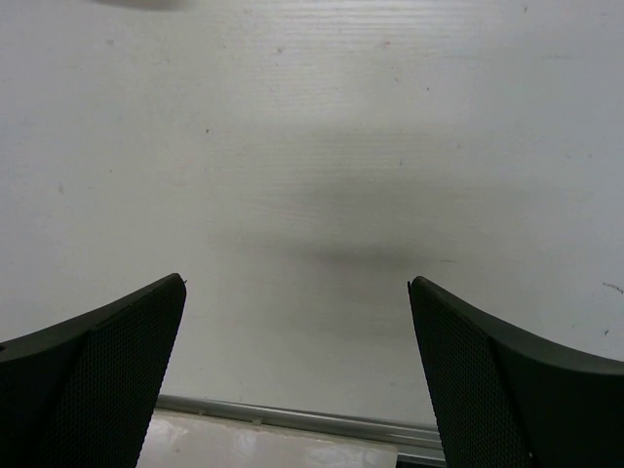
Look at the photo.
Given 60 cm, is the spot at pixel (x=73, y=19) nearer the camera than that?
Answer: Yes.
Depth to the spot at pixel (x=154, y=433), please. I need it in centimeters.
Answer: The depth is 38.1 cm.
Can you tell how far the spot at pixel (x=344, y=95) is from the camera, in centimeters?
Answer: Looks like 24.1 cm.
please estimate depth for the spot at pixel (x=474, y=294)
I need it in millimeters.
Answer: Close to 277 mm.
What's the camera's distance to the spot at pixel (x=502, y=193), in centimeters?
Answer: Roughly 24.7 cm from the viewpoint.
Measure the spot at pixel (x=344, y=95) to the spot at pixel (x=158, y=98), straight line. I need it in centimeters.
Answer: ~12.8 cm
